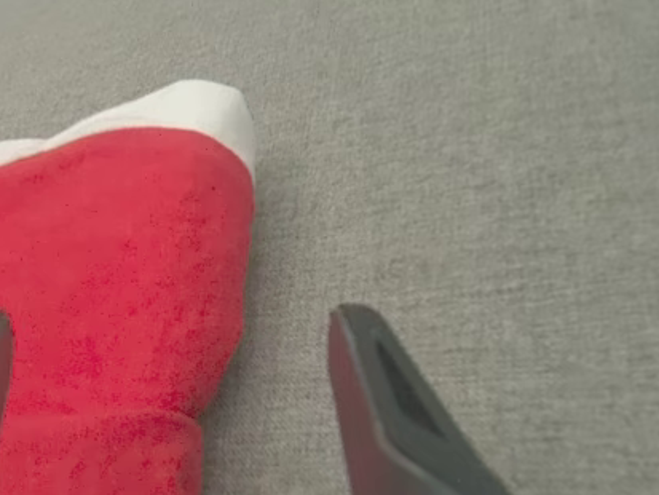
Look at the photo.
Q1. Checking: how far is the garment at <78, 305> from my camera right now, in cm? A rough figure will do.
A1. 15 centimeters

Q2. Checking: how far is point <613, 321> from my camera right now, in cm? A rough figure will do.
A2. 15 centimeters

Q3. Checking: how far is point <272, 414> from my camera right now, in cm? A rough figure will do.
A3. 17 centimeters

Q4. Checking: how far is point <201, 249> from my camera right now, in cm? A rough figure will do.
A4. 16 centimeters

Q5. Checking: how far is point <310, 166> from my camera right now, in cm? A rough figure will do.
A5. 21 centimeters

Q6. Checking: how far is point <232, 489> from my camera right now, in cm? A rough figure will do.
A6. 16 centimeters

Q7. At what distance from the camera does point <109, 72> appear, in cm? A rough figure will do.
A7. 29 centimeters

Q8. Find the depth of point <211, 441>. (in cm) A rough figure will do.
A8. 17 centimeters

